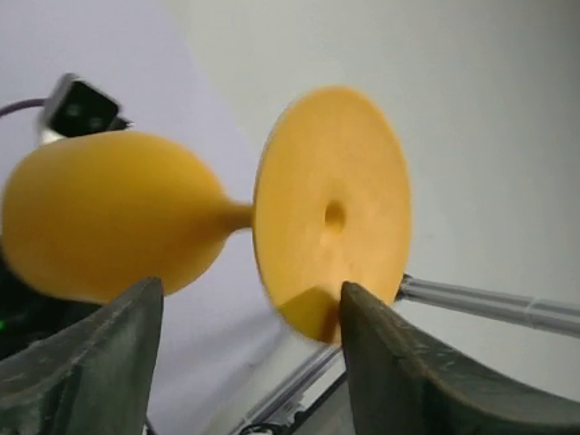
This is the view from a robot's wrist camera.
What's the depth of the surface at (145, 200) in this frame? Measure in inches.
8.4 inches
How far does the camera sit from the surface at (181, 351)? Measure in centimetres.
82.1 centimetres
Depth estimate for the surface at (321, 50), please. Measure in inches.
42.2 inches
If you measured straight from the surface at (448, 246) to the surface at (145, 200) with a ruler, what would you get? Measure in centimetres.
113.5 centimetres
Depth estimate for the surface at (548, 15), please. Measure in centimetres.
151.7 centimetres
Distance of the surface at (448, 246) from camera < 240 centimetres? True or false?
true
